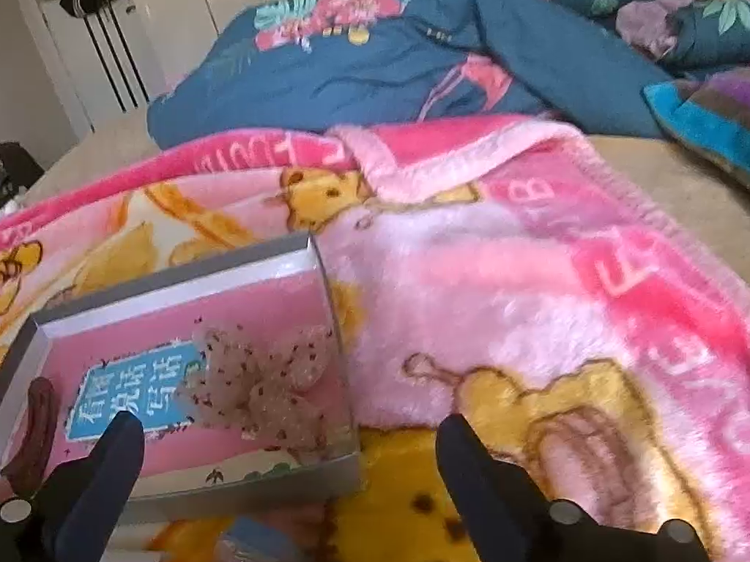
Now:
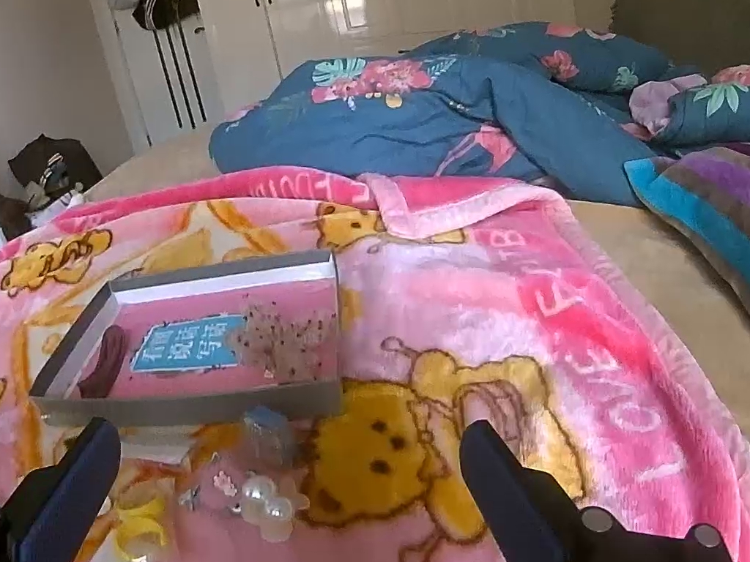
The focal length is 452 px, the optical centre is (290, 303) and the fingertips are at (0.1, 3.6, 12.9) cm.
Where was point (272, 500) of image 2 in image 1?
out of view
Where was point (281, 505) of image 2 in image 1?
out of view
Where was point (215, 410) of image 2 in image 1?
[178, 511]
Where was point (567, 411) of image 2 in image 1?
[678, 441]
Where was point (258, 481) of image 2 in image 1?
out of view
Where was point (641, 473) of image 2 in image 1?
out of view
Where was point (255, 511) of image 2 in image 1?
out of view
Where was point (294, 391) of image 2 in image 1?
[291, 478]
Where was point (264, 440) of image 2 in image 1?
out of view
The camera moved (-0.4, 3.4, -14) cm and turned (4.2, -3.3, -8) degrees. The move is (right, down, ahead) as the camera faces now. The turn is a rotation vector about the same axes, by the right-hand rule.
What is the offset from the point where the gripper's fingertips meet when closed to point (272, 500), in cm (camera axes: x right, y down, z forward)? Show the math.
Match in image 1: out of view, so can't triangulate
Estimated depth ≈ 26.7 cm
Right of the camera ≈ -1.1 cm
Down from the camera ≈ 12.5 cm
From the fingertips = (right, down, depth) - fingertips = (-1.1, 12.5, 26.7) - (0.1, 3.6, 12.9) = (-1.2, 8.9, 13.8) cm
Between the fingers? no
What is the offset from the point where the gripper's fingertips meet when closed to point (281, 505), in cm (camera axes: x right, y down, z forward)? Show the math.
Match in image 1: out of view, so can't triangulate
Estimated depth ≈ 26.3 cm
Right of the camera ≈ -0.5 cm
Down from the camera ≈ 12.7 cm
From the fingertips = (right, down, depth) - fingertips = (-0.5, 12.7, 26.3) - (0.1, 3.6, 12.9) = (-0.6, 9.1, 13.4) cm
Between the fingers? no
